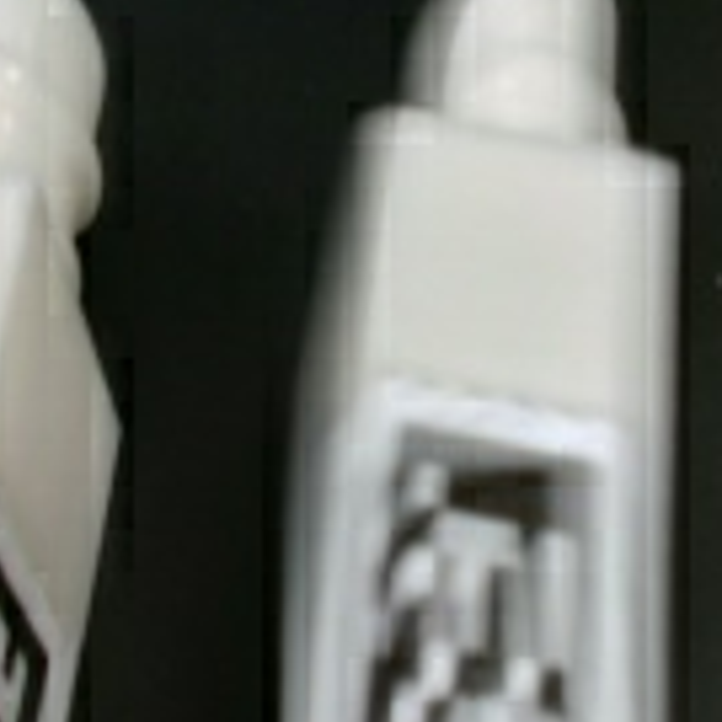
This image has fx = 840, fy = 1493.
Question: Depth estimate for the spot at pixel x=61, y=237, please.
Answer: 0.105m

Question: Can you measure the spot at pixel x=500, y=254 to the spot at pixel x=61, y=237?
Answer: 0.056m

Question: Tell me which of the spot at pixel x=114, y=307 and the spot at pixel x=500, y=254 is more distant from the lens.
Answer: The spot at pixel x=114, y=307

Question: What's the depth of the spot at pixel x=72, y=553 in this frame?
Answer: 0.102m

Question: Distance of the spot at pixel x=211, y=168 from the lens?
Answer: 0.132m

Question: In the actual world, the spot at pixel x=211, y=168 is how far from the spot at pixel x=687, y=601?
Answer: 0.077m

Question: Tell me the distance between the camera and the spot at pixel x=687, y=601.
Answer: 0.104m

